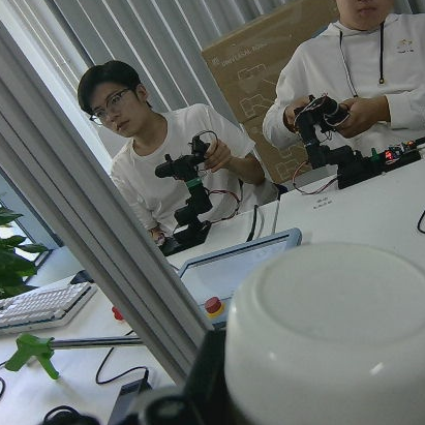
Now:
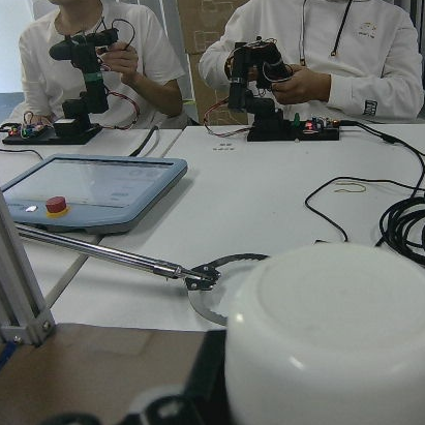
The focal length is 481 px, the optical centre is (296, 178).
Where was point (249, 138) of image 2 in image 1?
[340, 186]
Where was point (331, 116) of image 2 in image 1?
[403, 138]
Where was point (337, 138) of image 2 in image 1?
[418, 157]
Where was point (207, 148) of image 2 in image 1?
[308, 209]
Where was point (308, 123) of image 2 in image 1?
[387, 154]
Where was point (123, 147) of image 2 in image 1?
[238, 234]
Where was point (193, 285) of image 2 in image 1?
hidden
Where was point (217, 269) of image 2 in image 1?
hidden
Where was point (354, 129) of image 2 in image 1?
out of view
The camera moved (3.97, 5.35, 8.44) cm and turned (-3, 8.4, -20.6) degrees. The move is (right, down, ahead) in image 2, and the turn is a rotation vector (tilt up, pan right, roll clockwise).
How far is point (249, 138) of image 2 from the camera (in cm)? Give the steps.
Match in image 1: (340, 186)
Lens distortion: small
Corrected for the turn = (340, 186) rotated by (3, -8.4, 20.6) degrees = (270, 164)
Shift in y = 164 − 138 = 26 px
Pixels from centre = 164 − 178 = -14 px
Depth = (focal length × move down − pixels from centre × move ahead) / shift = (481 × 5.35 − (-14) × 8.44) / 26 = (2573.35 − (-118.16)) / 26 = 2691.51 / 26 = 103.5 cm
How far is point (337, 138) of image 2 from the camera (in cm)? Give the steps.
Match in image 1: (418, 157)
Lens distortion: small
Corrected for the turn = (418, 157) rotated by (3, -8.4, 20.6) degrees = (351, 164)
Shift in y = 164 − 138 = 26 px
Pixels from centre = 164 − 178 = -14 px
Depth = (focal length × move down − pixels from centre × move ahead) / shift = (481 × 5.35 − (-14) × 8.44) / 26 = (2573.35 − (-118.16)) / 26 = 2691.51 / 26 = 103.5 cm
